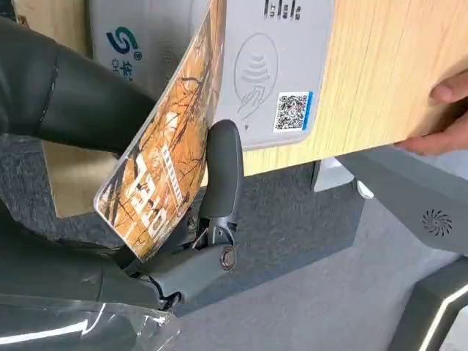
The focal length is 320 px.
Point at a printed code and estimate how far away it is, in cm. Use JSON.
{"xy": [292, 111], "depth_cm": 17.1}
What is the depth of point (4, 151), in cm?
81.6
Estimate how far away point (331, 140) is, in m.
0.24
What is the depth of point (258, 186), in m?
1.28
